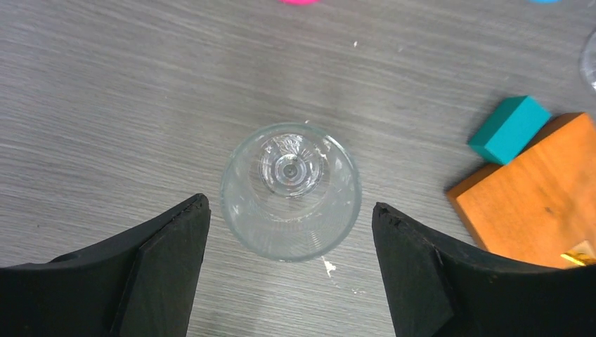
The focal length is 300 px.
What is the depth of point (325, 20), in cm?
24.0
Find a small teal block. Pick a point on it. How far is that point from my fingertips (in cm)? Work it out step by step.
Where the fingertips would meet: at (291, 206), depth ~ 14.9 cm
Small teal block: at (518, 119), depth ~ 22.8 cm
Ahead = object depth - fingertip depth = 22.8 - 14.9 = 7.9 cm
Right of the fingertips ~ 17.1 cm
Down from the fingertips ~ -5.7 cm
Straight-line distance = sqrt(ahead**2 + right**2 + down**2) = sqrt(7.9**2 + 17.1**2 + (-5.7)**2) = 19.7 cm
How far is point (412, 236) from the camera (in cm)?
9.7
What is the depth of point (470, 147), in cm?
25.5
